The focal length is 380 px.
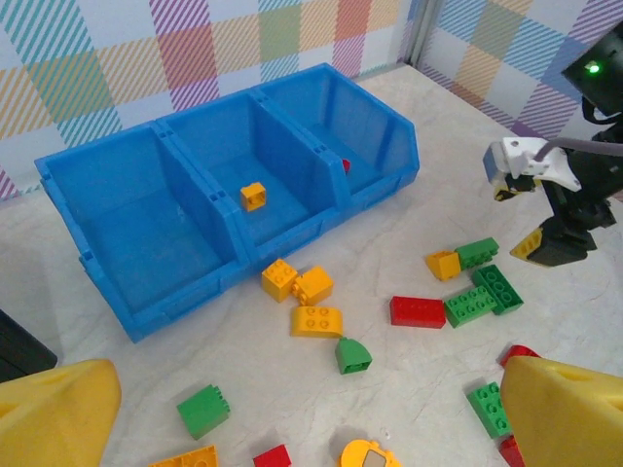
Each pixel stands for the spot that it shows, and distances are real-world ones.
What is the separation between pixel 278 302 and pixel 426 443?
0.227 metres

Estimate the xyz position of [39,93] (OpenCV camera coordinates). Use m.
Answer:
(-0.361, -0.191, 0.512)

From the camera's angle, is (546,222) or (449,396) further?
(449,396)

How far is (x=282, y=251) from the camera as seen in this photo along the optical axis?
1.612 feet

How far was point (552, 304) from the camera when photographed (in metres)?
0.516

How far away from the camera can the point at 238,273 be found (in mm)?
457

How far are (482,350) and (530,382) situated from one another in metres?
0.434

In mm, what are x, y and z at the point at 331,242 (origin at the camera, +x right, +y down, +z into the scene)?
(36, 11, 552)

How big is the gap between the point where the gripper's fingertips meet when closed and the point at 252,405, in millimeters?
354

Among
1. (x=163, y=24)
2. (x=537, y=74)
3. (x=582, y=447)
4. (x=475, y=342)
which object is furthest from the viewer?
(x=537, y=74)

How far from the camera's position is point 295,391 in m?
0.421

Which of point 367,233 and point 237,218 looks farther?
point 367,233

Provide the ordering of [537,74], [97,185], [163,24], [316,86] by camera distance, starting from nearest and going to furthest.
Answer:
[97,185] < [163,24] < [316,86] < [537,74]

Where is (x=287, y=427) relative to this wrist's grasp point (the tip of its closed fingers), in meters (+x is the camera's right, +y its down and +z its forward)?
(-0.020, 0.167, 0.305)

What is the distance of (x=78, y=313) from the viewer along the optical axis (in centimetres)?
45.6

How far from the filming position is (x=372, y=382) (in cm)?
43.4

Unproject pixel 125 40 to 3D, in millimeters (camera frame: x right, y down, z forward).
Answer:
(-255, -274, 534)

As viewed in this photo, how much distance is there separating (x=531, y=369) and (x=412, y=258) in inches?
18.72

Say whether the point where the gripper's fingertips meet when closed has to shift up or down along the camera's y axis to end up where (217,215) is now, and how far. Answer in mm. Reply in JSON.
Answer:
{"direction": "up", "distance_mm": 57}

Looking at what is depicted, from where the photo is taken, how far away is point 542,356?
1.535ft

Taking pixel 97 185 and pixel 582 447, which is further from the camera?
pixel 97 185

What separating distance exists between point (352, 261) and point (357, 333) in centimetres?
10.7

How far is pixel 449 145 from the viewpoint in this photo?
715mm

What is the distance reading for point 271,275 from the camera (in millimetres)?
467

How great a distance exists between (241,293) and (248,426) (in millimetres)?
158

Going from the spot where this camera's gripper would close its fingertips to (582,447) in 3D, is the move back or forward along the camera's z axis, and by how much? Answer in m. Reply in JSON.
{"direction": "back", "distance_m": 0.025}

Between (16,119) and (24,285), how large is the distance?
0.751 feet
